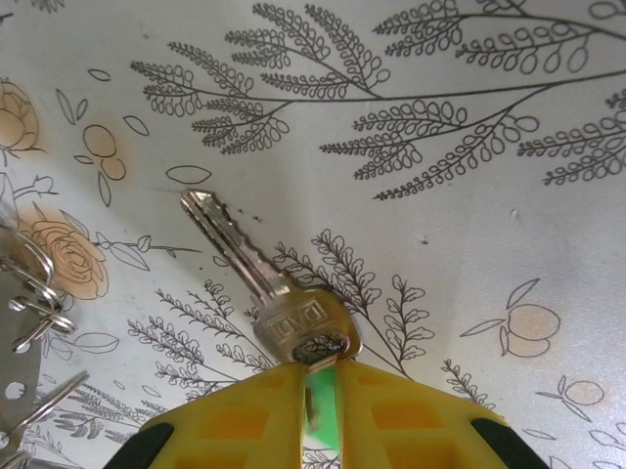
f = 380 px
Find which of the green key at pixel (256, 278) and the point at (486, 124) lies farther from the camera.
=> The green key at pixel (256, 278)
Find which of the point at (537, 235) and the point at (241, 360) lies farther from the camera.
=> The point at (241, 360)
Report the depth value at the point at (86, 51).
=> 7.7 centimeters
I'd like to know the distance between the green key at pixel (256, 278) and the point at (262, 163).
=> 2.7 centimeters
